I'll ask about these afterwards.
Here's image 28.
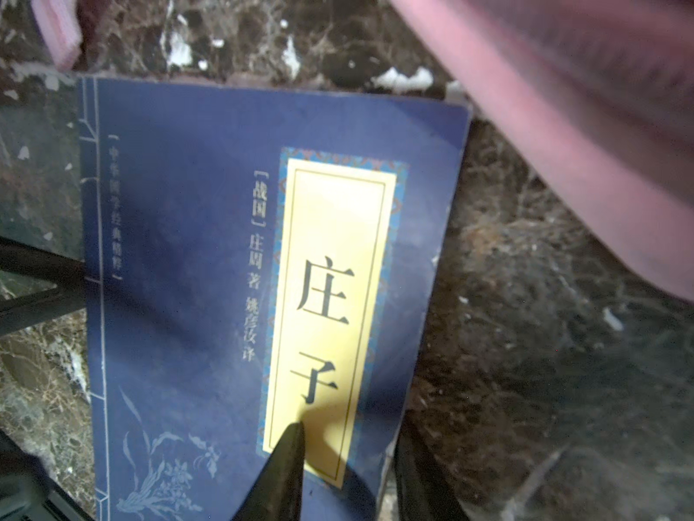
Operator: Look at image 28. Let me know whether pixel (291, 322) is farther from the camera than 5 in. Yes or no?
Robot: No.
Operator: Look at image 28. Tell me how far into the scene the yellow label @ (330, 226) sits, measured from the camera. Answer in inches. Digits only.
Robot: 3.2
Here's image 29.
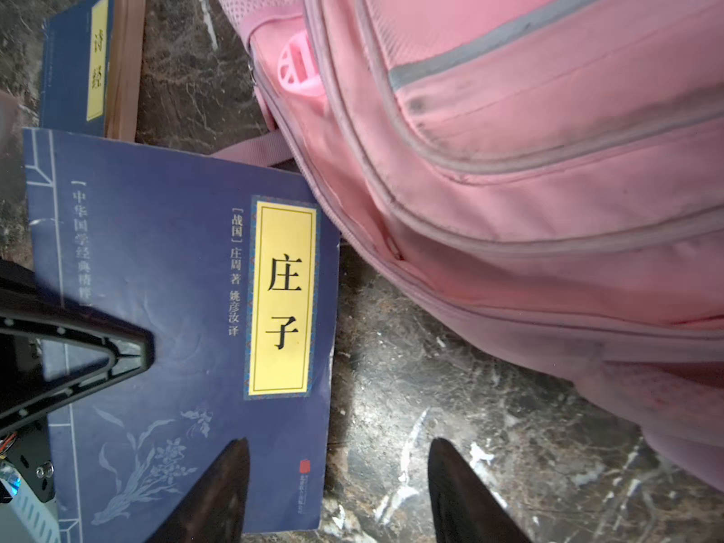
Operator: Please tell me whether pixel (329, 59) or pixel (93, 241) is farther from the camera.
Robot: pixel (329, 59)
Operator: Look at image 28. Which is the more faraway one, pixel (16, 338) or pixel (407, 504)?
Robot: pixel (16, 338)
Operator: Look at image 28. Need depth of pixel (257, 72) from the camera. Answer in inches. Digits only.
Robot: 3.7
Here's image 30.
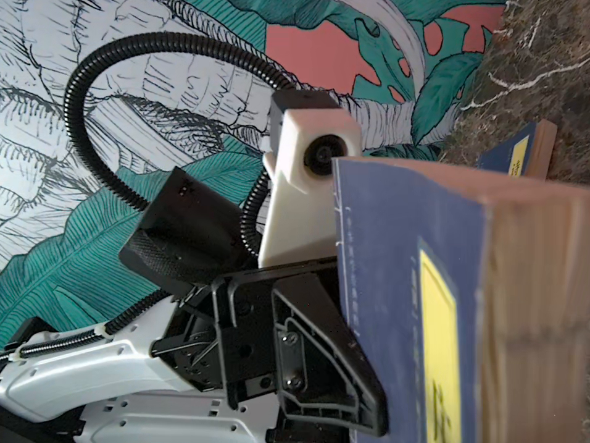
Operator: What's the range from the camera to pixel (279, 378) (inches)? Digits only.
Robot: 8.2
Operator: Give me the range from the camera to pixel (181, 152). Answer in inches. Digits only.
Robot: 27.7
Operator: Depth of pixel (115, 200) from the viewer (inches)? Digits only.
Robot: 28.2
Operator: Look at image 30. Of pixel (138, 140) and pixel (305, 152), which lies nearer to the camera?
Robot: pixel (305, 152)
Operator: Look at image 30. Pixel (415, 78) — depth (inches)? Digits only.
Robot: 26.5
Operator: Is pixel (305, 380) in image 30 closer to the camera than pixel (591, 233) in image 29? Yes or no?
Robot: No.
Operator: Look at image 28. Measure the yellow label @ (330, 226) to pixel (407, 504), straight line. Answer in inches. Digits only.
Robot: 2.5
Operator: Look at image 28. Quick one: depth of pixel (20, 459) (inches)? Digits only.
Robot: 2.5
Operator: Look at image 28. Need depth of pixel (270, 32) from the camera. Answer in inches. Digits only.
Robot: 3.5
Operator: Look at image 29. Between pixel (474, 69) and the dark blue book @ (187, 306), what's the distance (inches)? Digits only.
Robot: 5.9
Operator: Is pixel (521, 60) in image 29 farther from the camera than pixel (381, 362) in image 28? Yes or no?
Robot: Yes.
